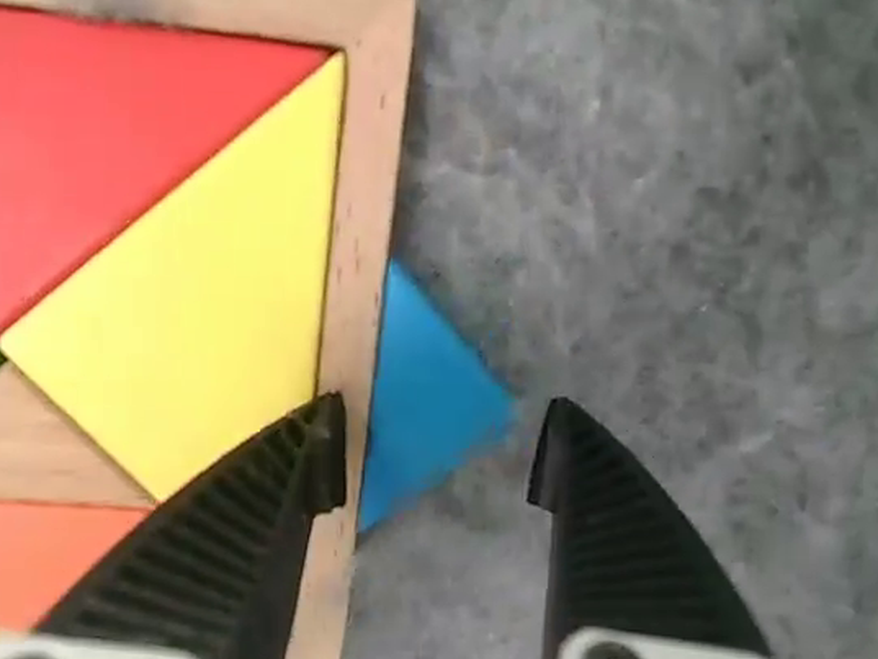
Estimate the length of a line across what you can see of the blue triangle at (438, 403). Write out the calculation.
Actual size ≈ 2.4 cm
Edges: (374, 396), (512, 412)
Size in the image = √((512 - 374)² + (412 - 396)²) = 139 px
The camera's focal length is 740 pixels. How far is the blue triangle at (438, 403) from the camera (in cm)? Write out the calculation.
Distance from the camera = focal length × actual size / size in the image = 740 × 2.4 / 139 = 12.8 cm
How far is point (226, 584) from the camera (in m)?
0.085
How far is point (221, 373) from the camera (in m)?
0.118
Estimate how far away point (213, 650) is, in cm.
7.7
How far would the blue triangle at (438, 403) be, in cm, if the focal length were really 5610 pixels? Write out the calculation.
Distance from the camera = focal length × actual size / size in the image = 5610 × 2.4 / 139 = 96.9 cm
